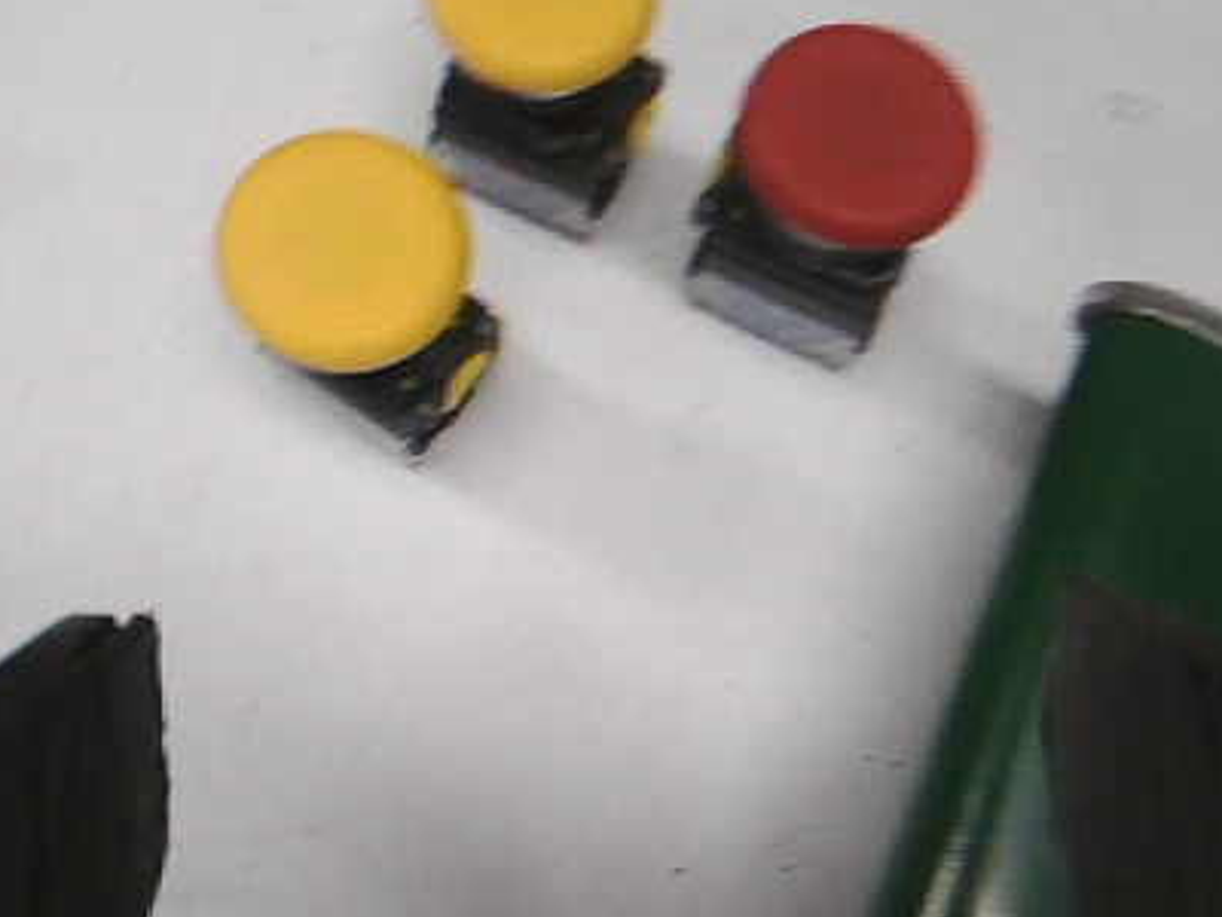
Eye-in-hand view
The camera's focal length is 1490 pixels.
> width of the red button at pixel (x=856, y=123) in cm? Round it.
Close to 4 cm.
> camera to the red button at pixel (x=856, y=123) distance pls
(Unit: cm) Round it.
23 cm.
